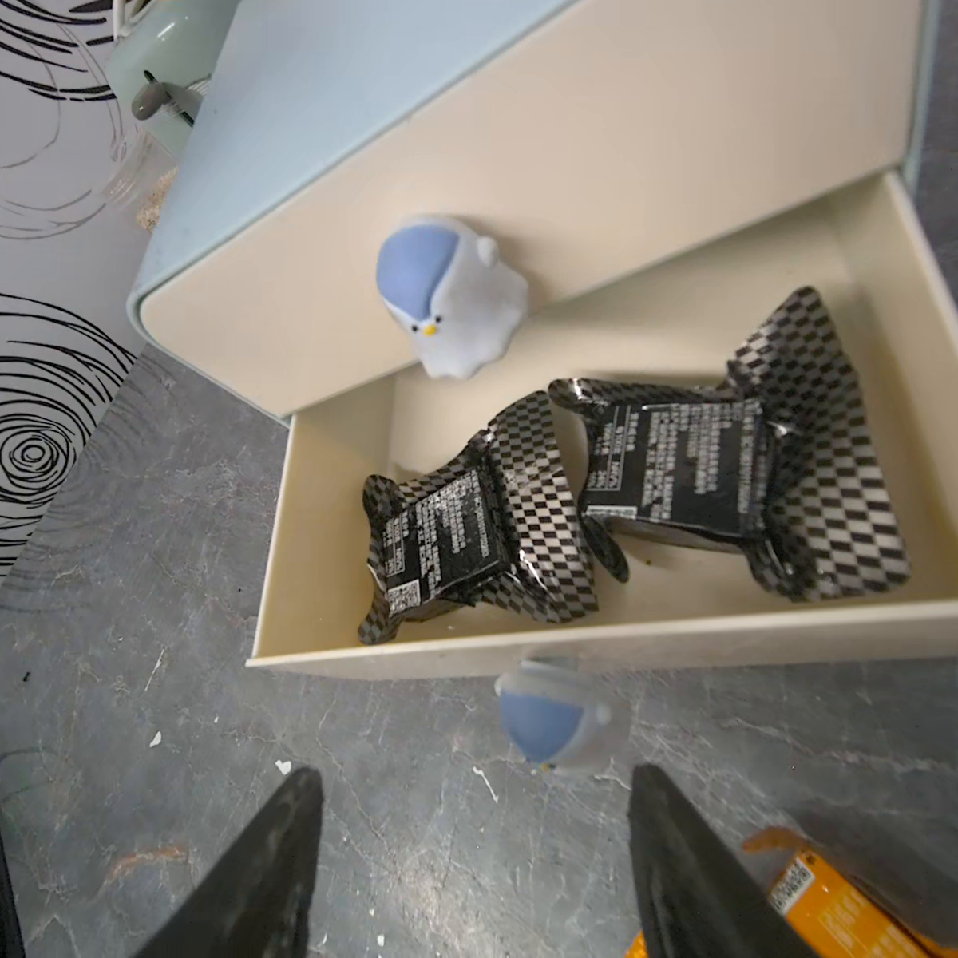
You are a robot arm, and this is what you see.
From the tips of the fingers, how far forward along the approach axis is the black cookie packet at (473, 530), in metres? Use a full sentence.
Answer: In the pointing direction, the distance still to close between the jaws and the black cookie packet at (473, 530) is 0.079 metres.
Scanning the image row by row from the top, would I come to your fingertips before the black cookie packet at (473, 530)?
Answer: No.
